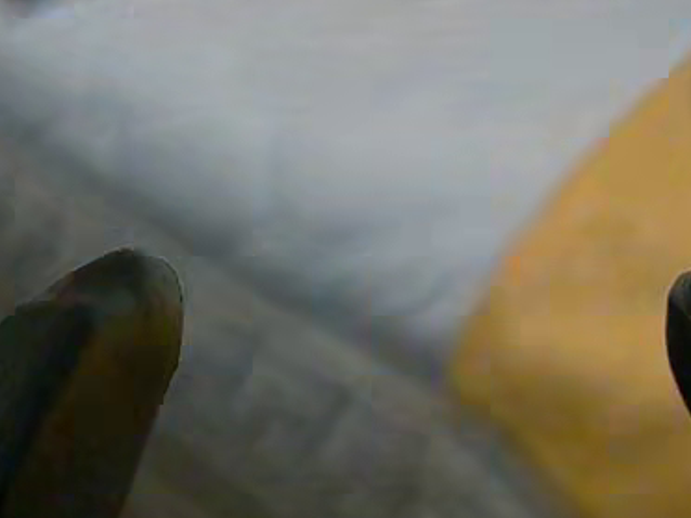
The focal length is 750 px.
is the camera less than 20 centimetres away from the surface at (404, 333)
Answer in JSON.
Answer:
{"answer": false}
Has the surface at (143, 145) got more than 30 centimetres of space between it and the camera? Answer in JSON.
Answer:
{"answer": true}
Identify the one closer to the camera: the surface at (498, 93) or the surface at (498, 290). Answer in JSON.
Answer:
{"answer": "surface at (498, 290)"}
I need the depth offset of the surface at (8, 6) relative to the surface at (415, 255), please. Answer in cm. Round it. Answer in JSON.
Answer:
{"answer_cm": 24}
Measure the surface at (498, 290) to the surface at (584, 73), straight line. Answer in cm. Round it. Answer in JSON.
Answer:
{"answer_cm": 19}
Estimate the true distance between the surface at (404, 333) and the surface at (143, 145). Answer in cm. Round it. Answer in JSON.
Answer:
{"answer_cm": 21}
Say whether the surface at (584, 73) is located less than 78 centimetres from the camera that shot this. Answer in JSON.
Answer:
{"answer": true}
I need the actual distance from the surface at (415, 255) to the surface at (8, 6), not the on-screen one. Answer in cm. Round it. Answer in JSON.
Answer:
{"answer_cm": 43}
